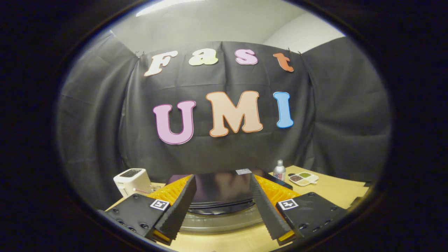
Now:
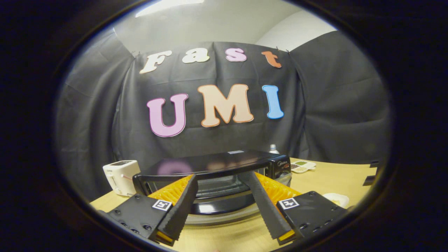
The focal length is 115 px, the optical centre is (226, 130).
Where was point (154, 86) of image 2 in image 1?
[160, 90]
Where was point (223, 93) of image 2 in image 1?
[233, 101]
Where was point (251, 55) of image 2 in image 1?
[262, 58]
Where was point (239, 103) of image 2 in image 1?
[249, 111]
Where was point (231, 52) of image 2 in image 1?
[241, 54]
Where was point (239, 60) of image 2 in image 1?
[250, 62]
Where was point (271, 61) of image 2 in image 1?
[283, 64]
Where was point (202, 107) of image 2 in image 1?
[210, 116]
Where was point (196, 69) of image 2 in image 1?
[204, 73]
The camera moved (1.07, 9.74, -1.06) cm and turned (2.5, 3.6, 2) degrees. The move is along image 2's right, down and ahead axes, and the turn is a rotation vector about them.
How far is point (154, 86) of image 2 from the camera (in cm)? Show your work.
Same point in image 1: (160, 90)
Lens distortion: too large to triangulate
Depth ~ 66.1 cm
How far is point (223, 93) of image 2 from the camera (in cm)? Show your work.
Same point in image 1: (233, 101)
Lens distortion: too large to triangulate
Depth ~ 74.0 cm
